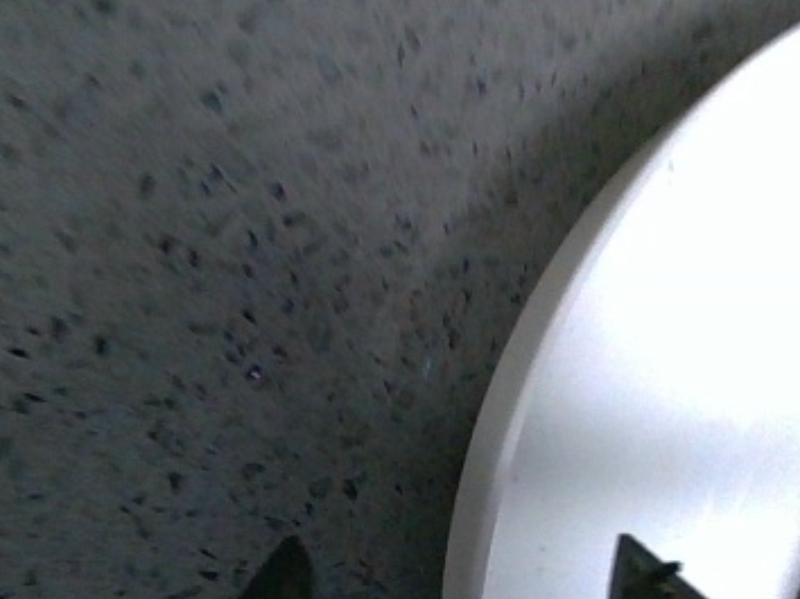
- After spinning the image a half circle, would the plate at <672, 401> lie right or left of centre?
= left
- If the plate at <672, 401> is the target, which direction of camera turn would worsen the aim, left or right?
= left
